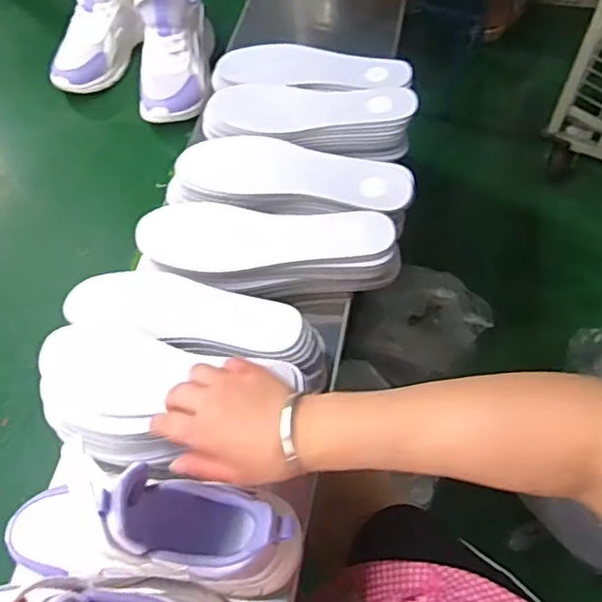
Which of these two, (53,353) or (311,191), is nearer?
(53,353)

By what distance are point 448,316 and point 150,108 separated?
61.3 centimetres

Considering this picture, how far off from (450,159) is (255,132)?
934mm

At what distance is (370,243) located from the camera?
564 millimetres

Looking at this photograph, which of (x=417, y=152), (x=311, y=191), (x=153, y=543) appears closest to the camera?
(x=153, y=543)

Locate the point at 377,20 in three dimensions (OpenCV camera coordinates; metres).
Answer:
(0.130, -0.478, 1.005)

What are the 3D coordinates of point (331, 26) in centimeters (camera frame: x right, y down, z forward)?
(5.2, -47.7, 102.4)

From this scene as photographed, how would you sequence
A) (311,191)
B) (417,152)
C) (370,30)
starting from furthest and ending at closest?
(417,152), (370,30), (311,191)

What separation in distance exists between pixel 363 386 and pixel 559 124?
35.19 inches

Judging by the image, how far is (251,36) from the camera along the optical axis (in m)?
1.070

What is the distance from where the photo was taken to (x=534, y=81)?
189.3cm

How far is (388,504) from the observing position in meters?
0.664

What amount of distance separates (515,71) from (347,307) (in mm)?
1627

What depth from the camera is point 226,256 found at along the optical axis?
56.6 cm

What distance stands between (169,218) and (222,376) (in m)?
0.240

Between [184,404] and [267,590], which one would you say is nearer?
[184,404]

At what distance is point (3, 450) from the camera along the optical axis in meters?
0.581

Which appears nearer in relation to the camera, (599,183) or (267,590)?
(267,590)

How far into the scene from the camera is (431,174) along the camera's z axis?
153.1 cm

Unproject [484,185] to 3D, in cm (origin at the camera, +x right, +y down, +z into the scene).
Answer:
(45.9, -28.9, 147.8)

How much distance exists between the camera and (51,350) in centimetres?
48.8

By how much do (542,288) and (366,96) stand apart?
97.3 cm

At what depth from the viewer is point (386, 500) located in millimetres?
665
